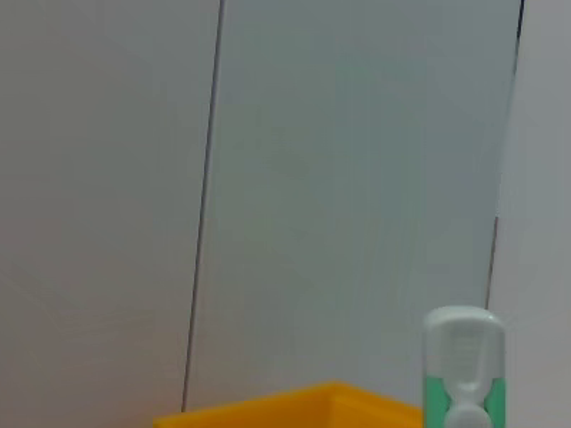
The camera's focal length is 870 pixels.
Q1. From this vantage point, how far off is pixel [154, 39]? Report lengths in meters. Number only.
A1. 0.420

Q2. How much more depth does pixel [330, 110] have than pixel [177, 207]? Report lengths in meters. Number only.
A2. 0.105

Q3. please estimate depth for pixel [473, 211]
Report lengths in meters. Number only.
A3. 0.760

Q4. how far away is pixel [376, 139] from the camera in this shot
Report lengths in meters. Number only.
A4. 0.603

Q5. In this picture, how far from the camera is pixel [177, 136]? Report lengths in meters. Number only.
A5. 0.441

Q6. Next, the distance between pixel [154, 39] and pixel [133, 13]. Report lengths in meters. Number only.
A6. 0.018

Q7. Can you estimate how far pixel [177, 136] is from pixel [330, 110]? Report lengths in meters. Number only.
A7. 0.141

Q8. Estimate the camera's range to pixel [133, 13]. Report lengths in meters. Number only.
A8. 0.407

